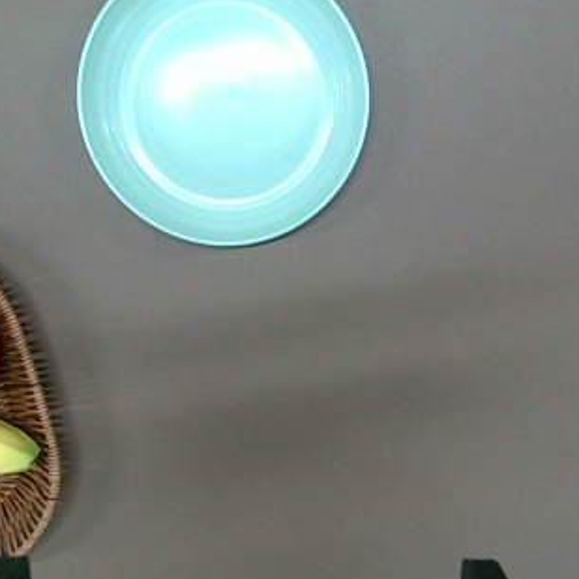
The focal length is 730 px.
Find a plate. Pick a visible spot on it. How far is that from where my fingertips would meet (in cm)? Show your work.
Where the fingertips would meet: pixel (248, 575), depth ≈ 16.4 cm
Plate: pixel (223, 75), depth ≈ 50.4 cm
Ahead = object depth − fingertip depth = 50.4 − 16.4 = 34.0 cm
Right of the fingertips ≈ -3.9 cm
Down from the fingertips ≈ -21.8 cm
Distance = √(ahead² + right² + down²) = √(34.0² + (-3.9)² + (-21.8)²) = 40.6 cm
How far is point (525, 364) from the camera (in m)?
0.552
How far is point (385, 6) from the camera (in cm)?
50.2
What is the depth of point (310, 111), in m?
0.509
